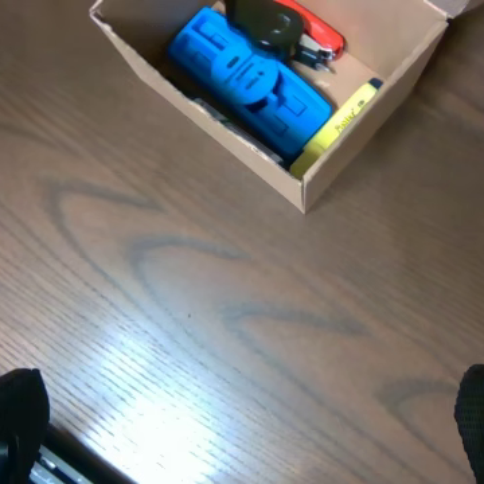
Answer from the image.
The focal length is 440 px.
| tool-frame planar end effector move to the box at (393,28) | 10.2 centimetres to the right, then 8.0 centimetres up |
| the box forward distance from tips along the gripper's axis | 27.2 centimetres |
